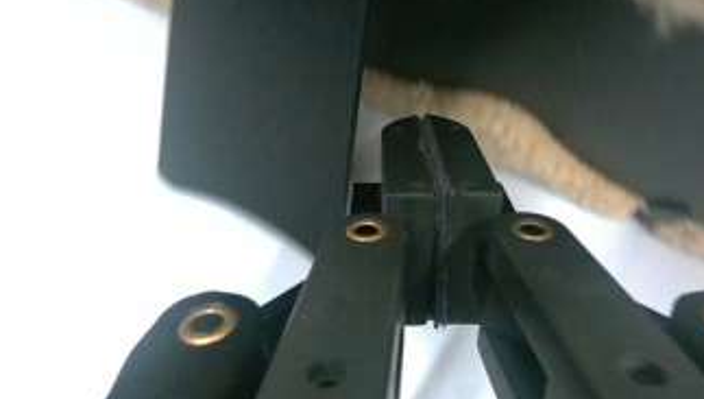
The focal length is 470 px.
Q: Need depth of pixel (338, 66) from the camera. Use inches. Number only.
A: 4.3
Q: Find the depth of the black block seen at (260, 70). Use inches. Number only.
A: 4.5
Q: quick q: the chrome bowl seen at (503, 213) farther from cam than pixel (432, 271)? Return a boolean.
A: not visible
